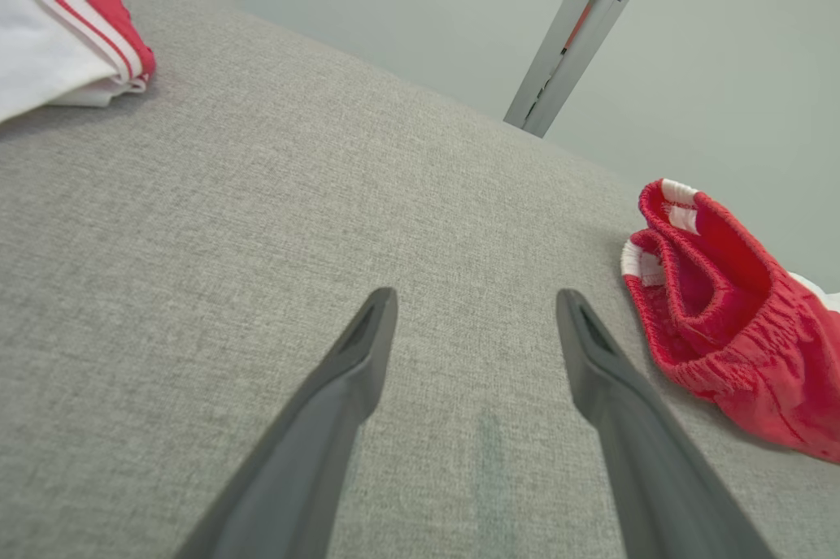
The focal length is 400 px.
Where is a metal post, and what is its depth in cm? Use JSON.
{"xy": [562, 58], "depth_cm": 57.2}
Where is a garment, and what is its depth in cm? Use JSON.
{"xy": [798, 381], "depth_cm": 16.9}
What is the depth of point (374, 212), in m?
0.18
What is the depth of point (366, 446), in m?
0.12
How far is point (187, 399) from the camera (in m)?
0.11
